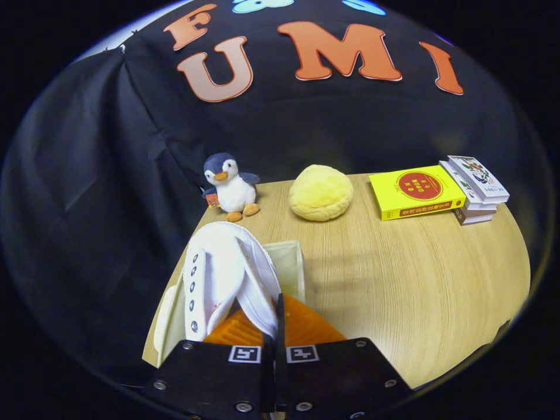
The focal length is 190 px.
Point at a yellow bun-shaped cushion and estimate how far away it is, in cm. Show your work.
Position in the image: (320, 192)
Opposite edges: (293, 183), (349, 206)
Apparent size = √((349 - 293)² + (206 - 183)²) = 61 px
True size ≈ 15.3 cm
Depth = focal length × true size / apparent size = 190 × 15.3 / 61 = 47.7 cm
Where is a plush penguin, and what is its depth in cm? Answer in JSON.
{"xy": [231, 188], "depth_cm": 53.0}
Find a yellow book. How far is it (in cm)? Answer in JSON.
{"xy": [415, 191], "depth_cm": 40.5}
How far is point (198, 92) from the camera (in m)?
0.55
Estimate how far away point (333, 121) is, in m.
0.54
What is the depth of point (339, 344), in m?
0.07
